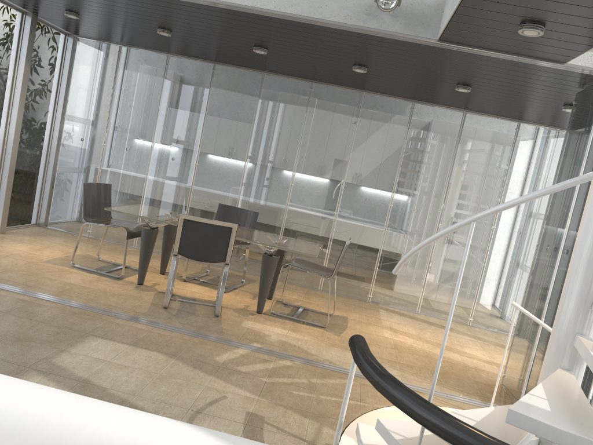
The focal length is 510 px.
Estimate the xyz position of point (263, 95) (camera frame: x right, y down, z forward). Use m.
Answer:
(-0.44, -1.69, 6.83)

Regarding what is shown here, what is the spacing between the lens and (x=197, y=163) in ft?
22.8

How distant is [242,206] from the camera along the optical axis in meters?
6.98

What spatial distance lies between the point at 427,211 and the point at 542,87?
7.86 ft

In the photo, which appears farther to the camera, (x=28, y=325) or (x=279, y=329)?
(x=279, y=329)

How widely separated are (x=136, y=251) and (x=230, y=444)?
5862 mm

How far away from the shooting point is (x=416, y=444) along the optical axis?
94.1 inches

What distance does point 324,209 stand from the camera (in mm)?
6847

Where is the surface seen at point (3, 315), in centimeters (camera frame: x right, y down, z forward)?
(-222, 71, 390)

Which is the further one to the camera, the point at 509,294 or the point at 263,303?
the point at 509,294

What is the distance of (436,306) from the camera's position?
22.2 ft

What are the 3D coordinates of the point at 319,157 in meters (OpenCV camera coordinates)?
(0.30, -0.86, 6.78)

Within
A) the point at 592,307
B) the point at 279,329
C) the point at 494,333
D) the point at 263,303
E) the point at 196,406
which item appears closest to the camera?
the point at 592,307

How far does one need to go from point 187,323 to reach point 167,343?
1.80ft

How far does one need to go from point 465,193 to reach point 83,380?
509 cm

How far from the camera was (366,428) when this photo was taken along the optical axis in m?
2.88

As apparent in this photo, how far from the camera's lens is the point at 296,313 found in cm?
556

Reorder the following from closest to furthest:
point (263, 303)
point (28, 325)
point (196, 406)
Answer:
point (196, 406) → point (28, 325) → point (263, 303)

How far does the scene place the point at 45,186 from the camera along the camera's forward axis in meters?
7.24

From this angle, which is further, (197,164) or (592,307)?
(197,164)

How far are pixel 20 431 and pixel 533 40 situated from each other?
358 centimetres

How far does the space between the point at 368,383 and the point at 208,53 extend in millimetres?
4359

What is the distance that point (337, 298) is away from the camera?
6687mm
